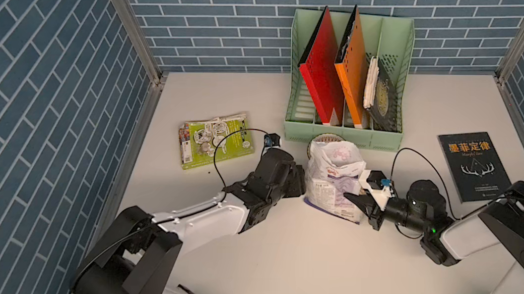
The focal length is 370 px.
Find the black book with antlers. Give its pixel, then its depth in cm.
(478, 174), 98.5 cm
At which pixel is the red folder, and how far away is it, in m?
(321, 74), 0.864 m
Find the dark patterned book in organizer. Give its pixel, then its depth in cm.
(385, 115), 99.5 cm
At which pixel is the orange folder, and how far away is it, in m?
(353, 76), 0.925 m
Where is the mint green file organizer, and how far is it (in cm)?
(391, 37), 105.0 cm
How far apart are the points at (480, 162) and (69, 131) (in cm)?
103.5
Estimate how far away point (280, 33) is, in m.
1.142
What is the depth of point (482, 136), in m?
1.067
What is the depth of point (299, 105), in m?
1.146
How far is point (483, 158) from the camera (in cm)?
101.7
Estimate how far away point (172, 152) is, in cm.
104.8
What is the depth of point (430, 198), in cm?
70.8
